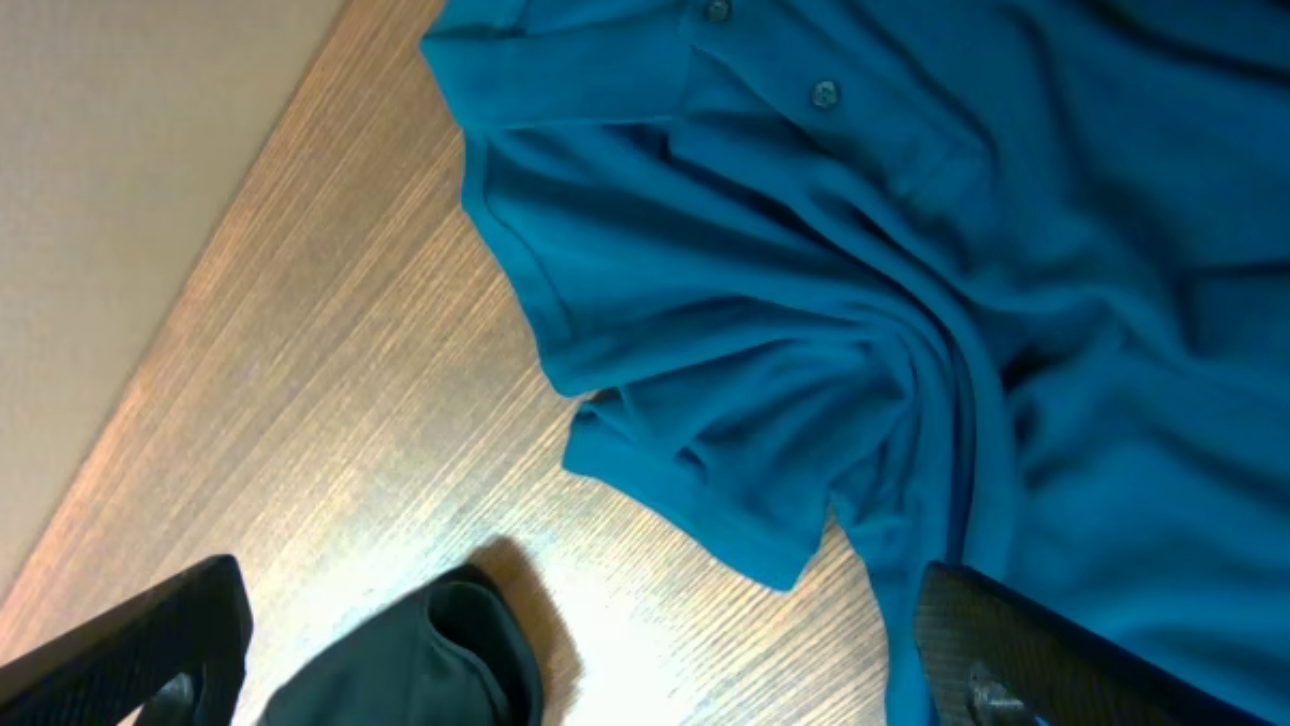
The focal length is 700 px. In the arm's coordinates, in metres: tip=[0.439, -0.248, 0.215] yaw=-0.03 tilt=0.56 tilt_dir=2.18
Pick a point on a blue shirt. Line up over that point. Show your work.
Blue shirt: at (876, 187)
Where the gripper would land: (775, 427)
Error right in the picture ≈ 0.040 m
Error up in the picture ≈ 0.097 m
Picture right, in the arm's axes = (cos(yaw), sin(yaw)) = (cos(-0.03), sin(-0.03)) = (1.000, -0.030)
Picture up, in the arm's axes = (-sin(yaw), cos(yaw)) = (0.030, 1.000)
Move = error right × picture right + error up × picture up = 0.040 × (1.000, -0.030) + 0.097 × (0.030, 1.000) = (0.043, 0.096) m
New position = tip + move = (0.439, -0.248) + (0.043, 0.096) = (0.482, -0.152) m
Length of the move = √(0.043² + 0.096²) = 0.105 m
Already lined up (within 0.02 m)? 0.105 ≥ 0.02, so no
